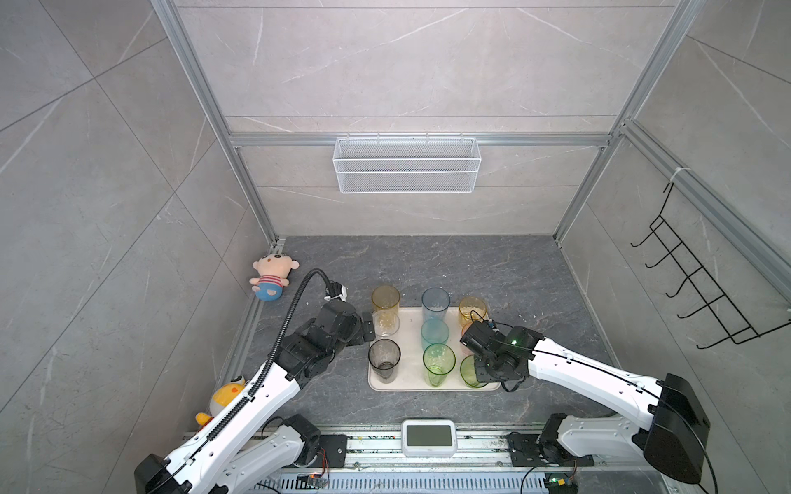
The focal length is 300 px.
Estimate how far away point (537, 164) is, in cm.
102.1
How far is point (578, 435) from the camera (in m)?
0.59
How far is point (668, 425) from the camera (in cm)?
39.5
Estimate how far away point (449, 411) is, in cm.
81.5
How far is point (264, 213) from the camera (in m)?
1.16
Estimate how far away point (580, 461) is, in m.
0.73
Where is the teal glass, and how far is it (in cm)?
(432, 331), 96.3 cm
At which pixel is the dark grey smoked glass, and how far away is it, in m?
(388, 351), 0.767 m
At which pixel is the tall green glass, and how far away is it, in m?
(435, 361), 0.762 m
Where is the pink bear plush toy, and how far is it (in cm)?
(274, 270), 103.8 cm
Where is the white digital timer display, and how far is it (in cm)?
(422, 438), 73.2 cm
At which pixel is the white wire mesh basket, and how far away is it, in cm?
(451, 168), 90.5 cm
